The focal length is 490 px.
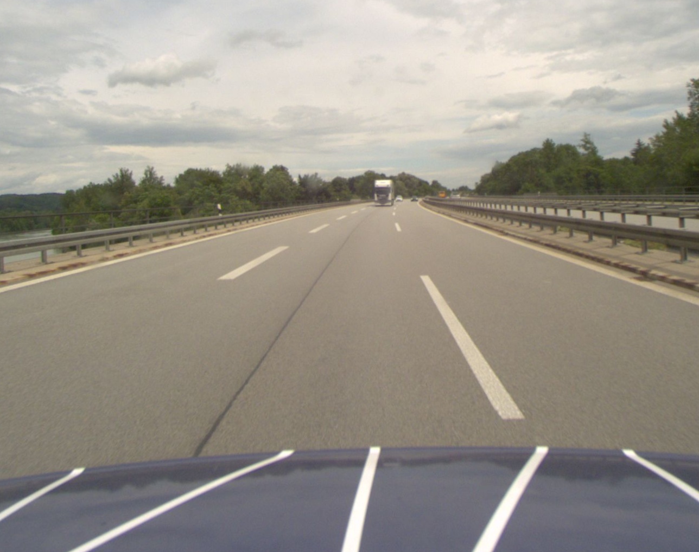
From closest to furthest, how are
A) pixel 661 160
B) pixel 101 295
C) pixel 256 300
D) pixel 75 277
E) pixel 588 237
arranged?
pixel 256 300 < pixel 101 295 < pixel 75 277 < pixel 588 237 < pixel 661 160

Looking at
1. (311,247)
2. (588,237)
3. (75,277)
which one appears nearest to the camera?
(75,277)

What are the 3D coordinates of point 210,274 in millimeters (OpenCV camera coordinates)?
(-2980, -83, 10936)

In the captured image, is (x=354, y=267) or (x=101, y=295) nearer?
(x=101, y=295)

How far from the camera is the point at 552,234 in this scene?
15.3 meters

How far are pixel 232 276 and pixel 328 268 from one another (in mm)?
2145

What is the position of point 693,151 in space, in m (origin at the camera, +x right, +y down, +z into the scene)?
(45.26, -16.27, 60.89)

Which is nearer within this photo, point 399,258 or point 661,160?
point 399,258

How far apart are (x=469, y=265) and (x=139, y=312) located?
658 cm

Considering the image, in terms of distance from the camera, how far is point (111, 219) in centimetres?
1630

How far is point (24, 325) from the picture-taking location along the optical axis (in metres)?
7.01

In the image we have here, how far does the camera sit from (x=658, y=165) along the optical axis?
68644 millimetres

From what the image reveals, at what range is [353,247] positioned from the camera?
15.8 metres

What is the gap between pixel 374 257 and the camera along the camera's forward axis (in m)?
12.8

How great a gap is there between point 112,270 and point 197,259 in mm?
2213

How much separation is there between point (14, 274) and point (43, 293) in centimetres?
251

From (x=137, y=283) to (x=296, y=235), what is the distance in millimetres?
10721

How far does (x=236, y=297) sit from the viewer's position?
846 centimetres

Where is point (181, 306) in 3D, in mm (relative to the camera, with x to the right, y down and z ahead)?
(-2549, 419, 7855)

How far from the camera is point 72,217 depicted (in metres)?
14.2

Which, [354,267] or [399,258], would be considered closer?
[354,267]

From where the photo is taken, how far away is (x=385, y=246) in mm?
15353

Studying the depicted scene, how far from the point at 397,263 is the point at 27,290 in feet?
24.2
